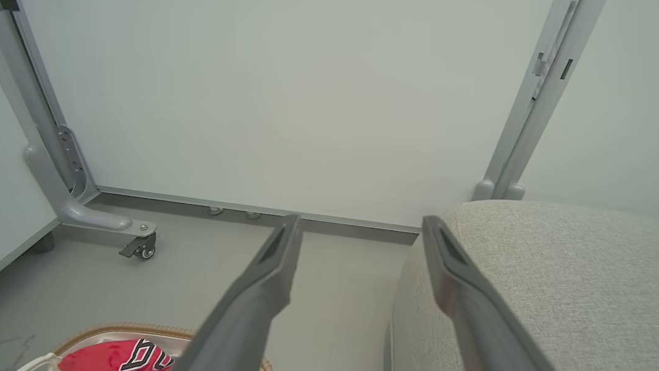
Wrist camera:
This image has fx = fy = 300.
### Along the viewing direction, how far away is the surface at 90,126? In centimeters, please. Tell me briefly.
The surface at 90,126 is at a depth of 70.5 cm.

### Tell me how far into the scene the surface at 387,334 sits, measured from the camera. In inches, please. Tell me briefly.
Looking through the camera, the surface at 387,334 is about 22.3 in away.

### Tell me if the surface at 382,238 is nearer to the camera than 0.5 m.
No

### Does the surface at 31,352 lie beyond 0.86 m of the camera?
No

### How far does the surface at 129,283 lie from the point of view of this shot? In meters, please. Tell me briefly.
The surface at 129,283 appears at a camera distance of 0.645 m.

